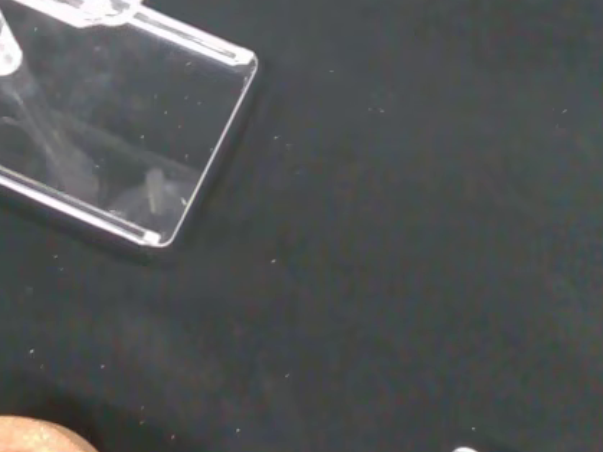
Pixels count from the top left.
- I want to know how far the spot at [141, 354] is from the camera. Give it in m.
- 0.346 m.
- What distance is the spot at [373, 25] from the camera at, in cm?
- 39.2 cm.
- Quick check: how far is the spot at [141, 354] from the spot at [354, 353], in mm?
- 84 mm.
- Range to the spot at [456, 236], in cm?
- 36.8 cm.
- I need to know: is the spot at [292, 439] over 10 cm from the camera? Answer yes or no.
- Yes.
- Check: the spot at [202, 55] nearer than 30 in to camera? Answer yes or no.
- Yes.
